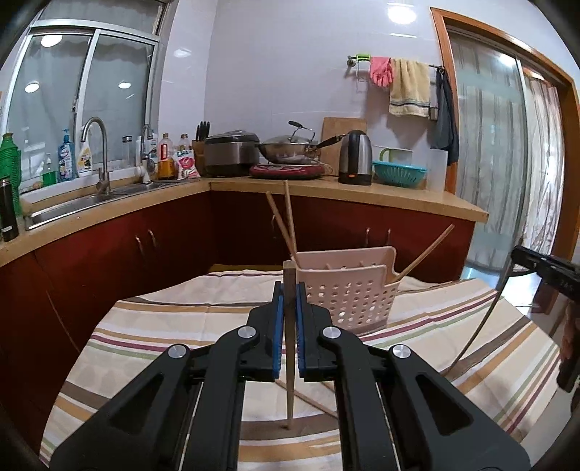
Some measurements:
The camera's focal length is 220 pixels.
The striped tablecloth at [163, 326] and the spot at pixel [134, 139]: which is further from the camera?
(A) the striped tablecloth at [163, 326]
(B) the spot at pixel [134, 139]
B
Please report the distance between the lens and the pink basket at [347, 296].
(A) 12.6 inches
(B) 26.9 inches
A
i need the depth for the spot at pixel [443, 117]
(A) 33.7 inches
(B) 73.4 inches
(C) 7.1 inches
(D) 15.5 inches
A
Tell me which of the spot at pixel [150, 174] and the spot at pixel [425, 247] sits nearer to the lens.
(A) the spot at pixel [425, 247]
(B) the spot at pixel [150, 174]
A
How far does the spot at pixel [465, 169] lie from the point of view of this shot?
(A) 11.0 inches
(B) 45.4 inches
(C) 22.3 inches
B
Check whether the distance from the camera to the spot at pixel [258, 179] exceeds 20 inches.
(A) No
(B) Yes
B
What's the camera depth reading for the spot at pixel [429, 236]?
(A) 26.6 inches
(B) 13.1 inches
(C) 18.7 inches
A
